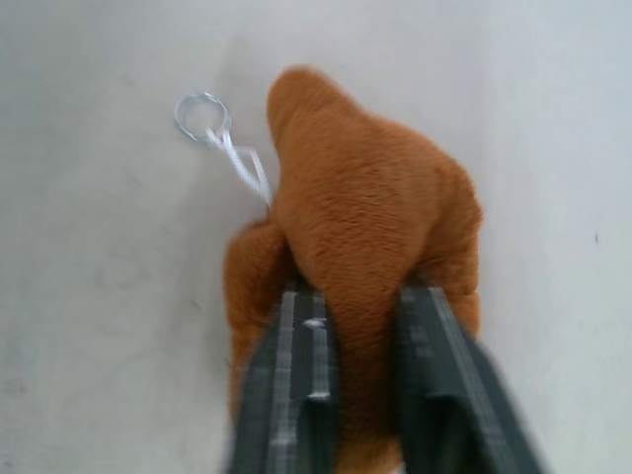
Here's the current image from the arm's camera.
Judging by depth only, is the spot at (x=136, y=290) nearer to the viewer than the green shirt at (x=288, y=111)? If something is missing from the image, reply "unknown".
unknown
